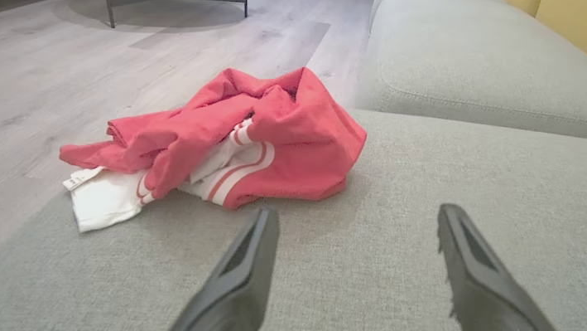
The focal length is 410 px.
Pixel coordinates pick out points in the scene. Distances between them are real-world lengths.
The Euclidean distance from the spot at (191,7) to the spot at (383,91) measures 73 inches.
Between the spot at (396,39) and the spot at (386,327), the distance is 29 inches.
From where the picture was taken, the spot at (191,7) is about 88 inches away.
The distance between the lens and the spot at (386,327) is 9 inches.
